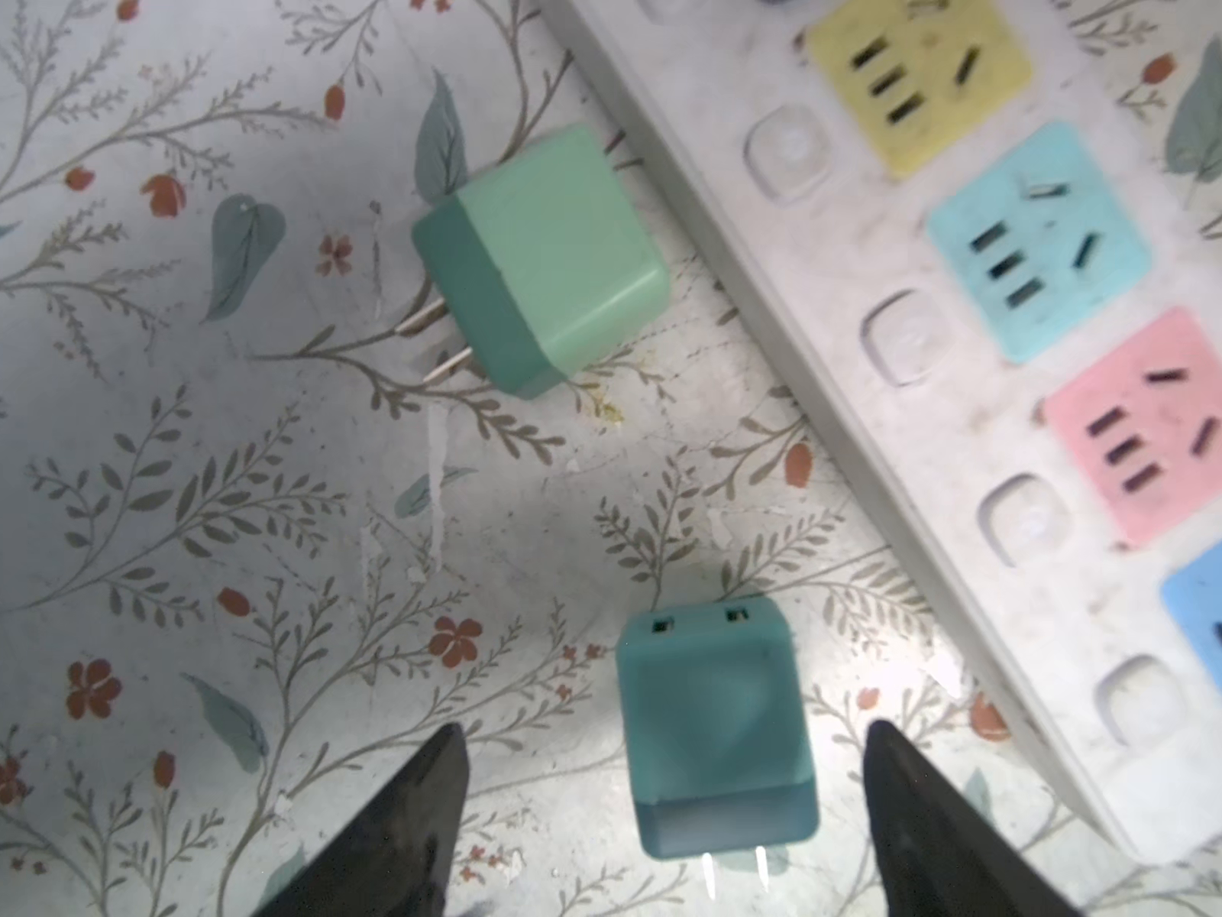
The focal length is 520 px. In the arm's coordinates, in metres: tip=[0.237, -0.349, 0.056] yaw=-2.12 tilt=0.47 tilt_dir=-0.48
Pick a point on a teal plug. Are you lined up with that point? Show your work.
Teal plug: pixel (721, 769)
Going straight down, the gripper lands at: (661, 721)
Gap right in the image ≈ 0.012 m
Gap up in the image ≈ -0.009 m
Image right, in the arm's axes = (cos(yaw), sin(yaw)) = (cos(-2.12), sin(-2.12)) = (-0.522, -0.853)
Image up, in the arm's axes = (-sin(yaw), cos(yaw)) = (0.853, -0.522)
Move = gap right * image right + gap up * image up = 0.012 * (-0.522, -0.853) + (-0.009) * (0.853, -0.522) = (-0.014, -0.006) m
Goal = tip + move = (0.237, -0.349) + (-0.014, -0.006) = (0.223, -0.355) m
Length of the move = sqrt((-0.014)^2 + (-0.006)^2) = 0.015 m
Lined up (within 0.02 m)? 0.015 < 0.02, so yes
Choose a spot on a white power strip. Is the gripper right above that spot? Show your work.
White power strip: pixel (1164, 740)
Going straight down, the gripper lands at: (661, 721)
Gap right in the image ≈ 0.103 m
Gap up in the image ≈ -0.003 m
Image right, in the arm's axes = (cos(yaw), sin(yaw)) = (cos(-2.12), sin(-2.12)) = (-0.522, -0.853)
Image up, in the arm's axes = (-sin(yaw), cos(yaw)) = (0.853, -0.522)
Move = gap right * image right + gap up * image up = 0.103 * (-0.522, -0.853) + (-0.003) * (0.853, -0.522) = (-0.056, -0.086) m
Goal = tip + move = (0.237, -0.349) + (-0.056, -0.086) = (0.181, -0.435) m
Length of the move = sqrt((-0.056)^2 + (-0.086)^2) = 0.103 m
Lined up (within 0.02 m)? 0.103 >= 0.02, so no
